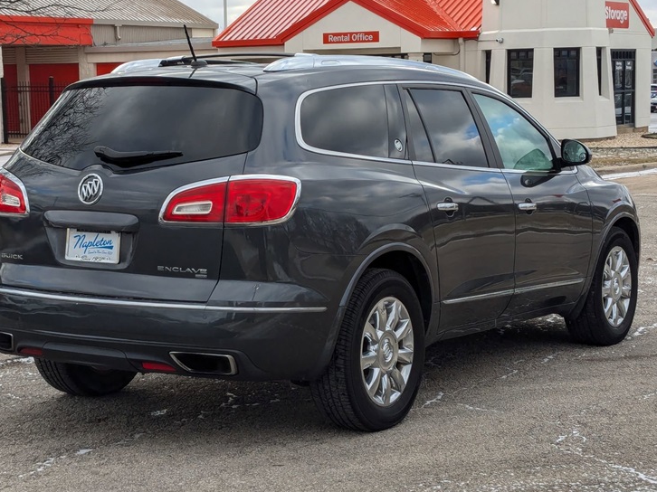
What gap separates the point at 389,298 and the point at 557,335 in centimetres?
274

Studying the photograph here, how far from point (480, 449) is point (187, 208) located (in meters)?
1.74

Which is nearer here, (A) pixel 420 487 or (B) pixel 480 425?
(A) pixel 420 487

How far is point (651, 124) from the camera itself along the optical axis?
189 ft

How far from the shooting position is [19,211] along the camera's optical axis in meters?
5.75

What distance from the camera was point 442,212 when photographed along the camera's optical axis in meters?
6.23

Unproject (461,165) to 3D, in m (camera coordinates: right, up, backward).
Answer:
(0.73, 0.44, -6.62)

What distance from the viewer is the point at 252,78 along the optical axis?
5720 mm

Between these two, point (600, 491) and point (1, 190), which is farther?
point (1, 190)

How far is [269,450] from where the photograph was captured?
5575 millimetres

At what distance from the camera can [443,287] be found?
6.30m

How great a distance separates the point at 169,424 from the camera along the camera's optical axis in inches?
238

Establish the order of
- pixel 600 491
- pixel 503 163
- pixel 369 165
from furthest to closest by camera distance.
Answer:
1. pixel 503 163
2. pixel 369 165
3. pixel 600 491

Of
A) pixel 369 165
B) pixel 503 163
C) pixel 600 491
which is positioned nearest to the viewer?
pixel 600 491

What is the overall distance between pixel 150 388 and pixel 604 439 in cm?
257

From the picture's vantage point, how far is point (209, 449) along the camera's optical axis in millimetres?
5609

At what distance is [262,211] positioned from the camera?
5305 millimetres

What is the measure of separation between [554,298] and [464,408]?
1304 mm

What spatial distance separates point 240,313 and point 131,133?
1.07 meters

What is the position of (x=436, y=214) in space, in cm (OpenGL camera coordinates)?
(55, 16, -618)

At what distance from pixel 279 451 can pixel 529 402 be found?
1588 mm

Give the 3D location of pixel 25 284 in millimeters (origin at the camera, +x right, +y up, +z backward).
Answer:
(-1438, -183, -5683)
